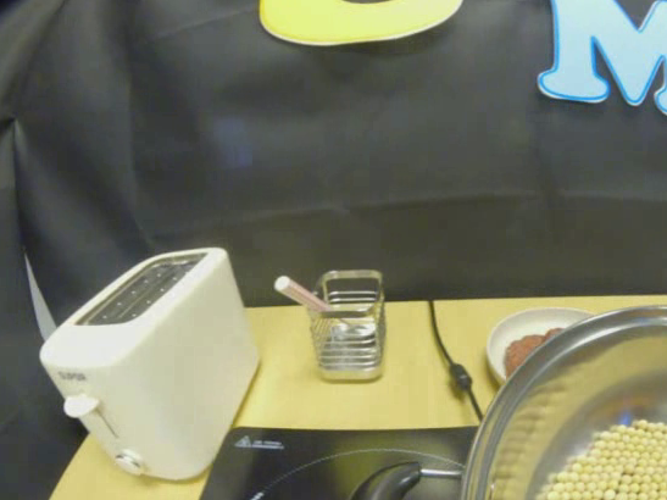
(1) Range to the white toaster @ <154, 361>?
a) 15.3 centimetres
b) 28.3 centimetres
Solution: b
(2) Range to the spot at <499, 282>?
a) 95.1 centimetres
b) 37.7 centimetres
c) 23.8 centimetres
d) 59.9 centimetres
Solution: d
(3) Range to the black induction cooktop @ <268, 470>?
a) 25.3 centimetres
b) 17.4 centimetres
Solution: a
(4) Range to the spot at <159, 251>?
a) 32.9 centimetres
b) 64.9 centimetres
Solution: b
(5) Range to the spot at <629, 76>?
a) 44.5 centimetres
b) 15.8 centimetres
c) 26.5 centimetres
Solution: a
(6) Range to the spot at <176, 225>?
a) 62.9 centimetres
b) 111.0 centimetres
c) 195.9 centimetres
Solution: a
